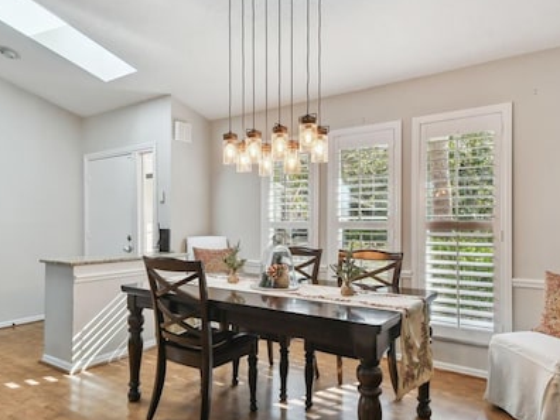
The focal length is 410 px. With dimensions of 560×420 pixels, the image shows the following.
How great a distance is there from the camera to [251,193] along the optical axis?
4.71 meters

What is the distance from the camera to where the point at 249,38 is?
3461mm

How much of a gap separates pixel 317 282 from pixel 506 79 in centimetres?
219

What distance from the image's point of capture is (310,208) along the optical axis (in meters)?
4.29

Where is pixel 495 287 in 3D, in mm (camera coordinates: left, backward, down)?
(-1717, -3369, 624)

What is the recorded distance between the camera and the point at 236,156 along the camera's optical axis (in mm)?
2627

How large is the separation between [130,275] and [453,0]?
3436mm

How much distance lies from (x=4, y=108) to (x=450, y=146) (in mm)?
4942

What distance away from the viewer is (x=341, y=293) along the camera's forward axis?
8.34 feet

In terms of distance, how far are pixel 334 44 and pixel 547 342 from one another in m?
2.62

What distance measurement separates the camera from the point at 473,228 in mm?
3452

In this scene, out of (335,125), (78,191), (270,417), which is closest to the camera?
(270,417)

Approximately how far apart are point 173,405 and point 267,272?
1.14m

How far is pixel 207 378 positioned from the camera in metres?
2.30

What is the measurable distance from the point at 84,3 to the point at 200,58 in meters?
1.04

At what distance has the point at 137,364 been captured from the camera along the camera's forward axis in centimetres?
283

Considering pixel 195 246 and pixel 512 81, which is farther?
pixel 195 246

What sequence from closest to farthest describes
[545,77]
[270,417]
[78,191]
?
[270,417]
[545,77]
[78,191]

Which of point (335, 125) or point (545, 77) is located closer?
point (545, 77)

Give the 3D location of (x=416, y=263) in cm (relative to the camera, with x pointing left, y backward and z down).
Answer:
(-119, -368, 47)

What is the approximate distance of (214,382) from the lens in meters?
3.20

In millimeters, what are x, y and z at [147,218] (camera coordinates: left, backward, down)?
(1624, -4964, 105)

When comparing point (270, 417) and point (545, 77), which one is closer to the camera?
point (270, 417)
